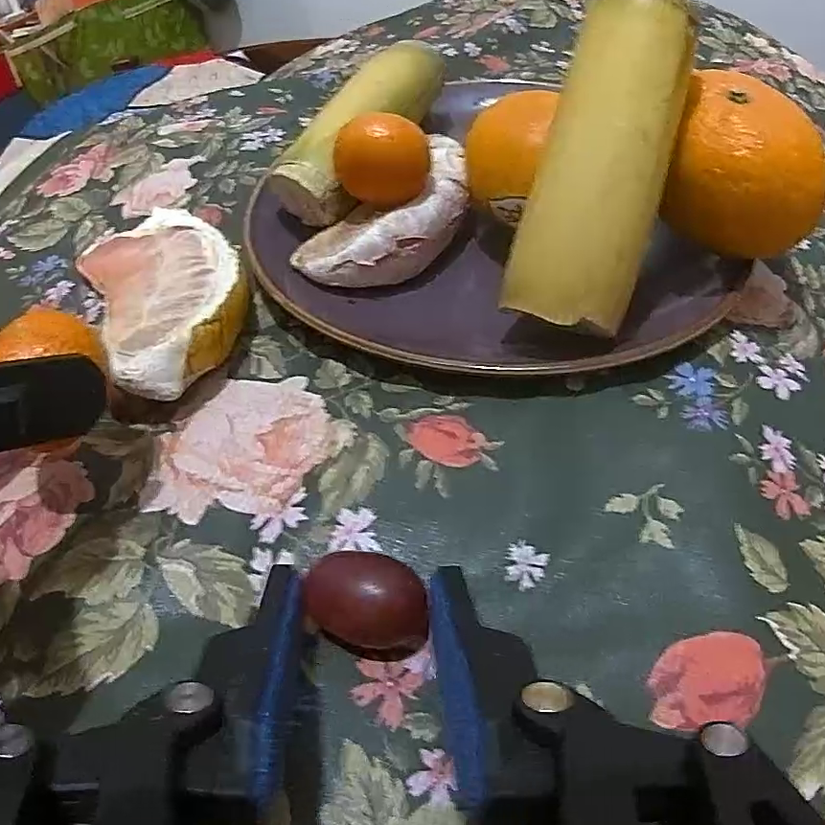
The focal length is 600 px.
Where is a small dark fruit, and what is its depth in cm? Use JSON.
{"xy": [368, 601], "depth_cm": 11.3}
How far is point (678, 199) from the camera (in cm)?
14.6
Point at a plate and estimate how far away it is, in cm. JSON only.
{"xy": [443, 319], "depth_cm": 18.2}
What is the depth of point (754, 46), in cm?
37.1
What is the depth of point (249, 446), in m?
0.16
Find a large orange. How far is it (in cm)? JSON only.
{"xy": [746, 185], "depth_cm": 12.8}
